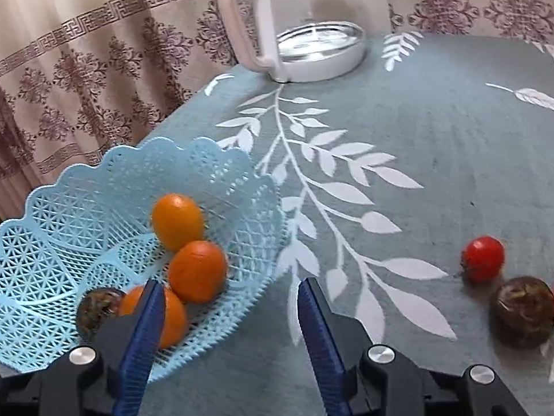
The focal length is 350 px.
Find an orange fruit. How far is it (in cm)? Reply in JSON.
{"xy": [198, 270], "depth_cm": 20.1}
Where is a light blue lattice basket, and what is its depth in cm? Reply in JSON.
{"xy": [83, 234], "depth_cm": 27.8}
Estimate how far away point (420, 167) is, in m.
0.253
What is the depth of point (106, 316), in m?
0.194
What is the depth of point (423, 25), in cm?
46.5
